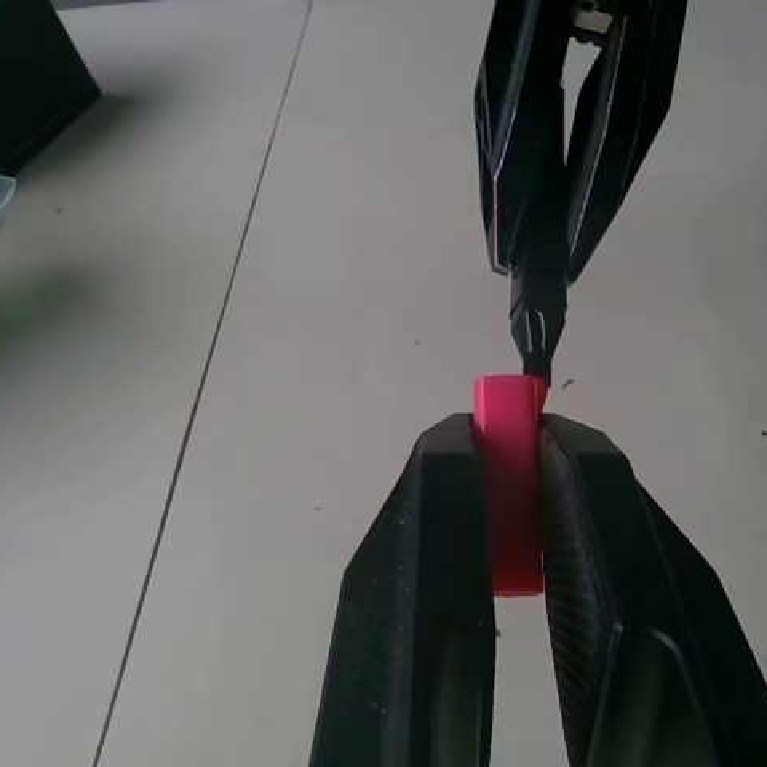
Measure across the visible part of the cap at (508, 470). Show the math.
Physical span ≈ 3.2 cm
Edge pixels: (506, 595), (510, 374)
Span in pixels = sqrt((510 - 506)^2 + (595 - 374)^2) = 221 px
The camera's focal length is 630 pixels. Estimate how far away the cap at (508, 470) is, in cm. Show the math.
Depth = focal length * physical span / span in pixels = 630 * 3.2 / 221 = 9.1 cm
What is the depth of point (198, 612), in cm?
20.2
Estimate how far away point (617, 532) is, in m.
0.07
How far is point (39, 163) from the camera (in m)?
0.39
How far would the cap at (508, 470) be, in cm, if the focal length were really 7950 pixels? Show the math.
Depth = focal length * physical span / span in pixels = 7950 * 3.2 / 221 = 115.1 cm
